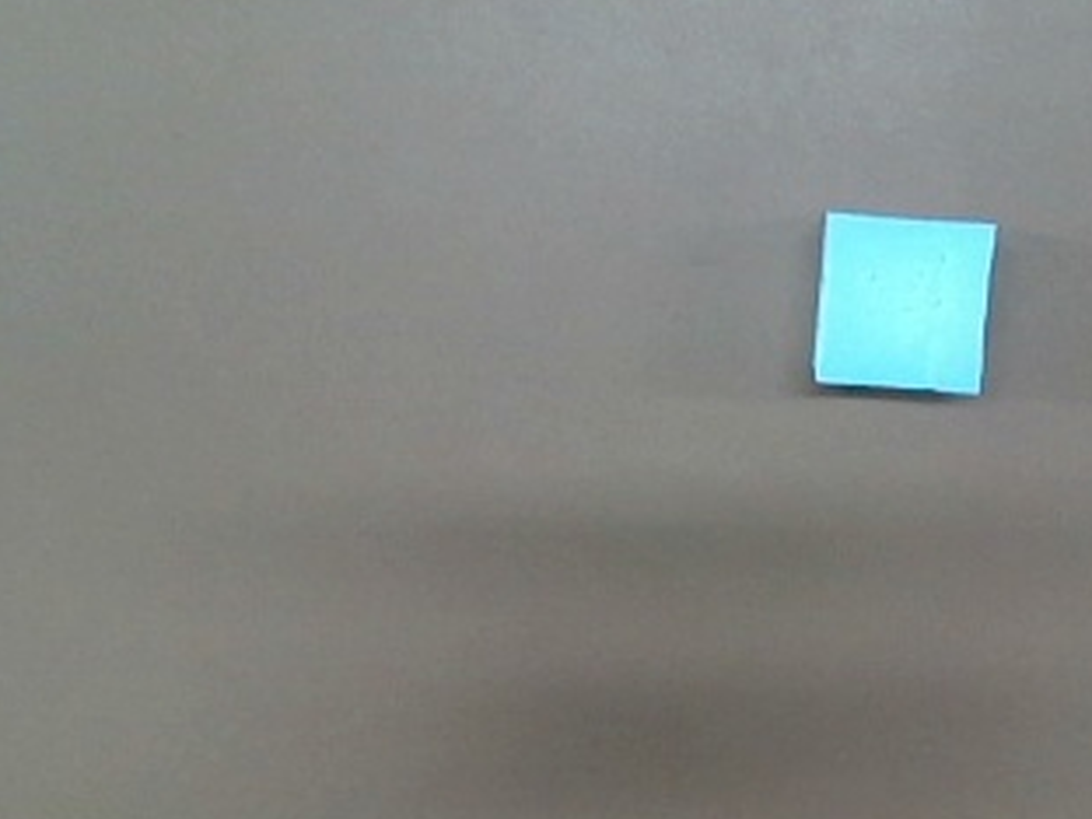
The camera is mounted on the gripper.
Input: The blue block is how far from the camera?
Output: About 0.507 meters
Input: Can I get the width of the blue block?
Output: About 0.063 meters
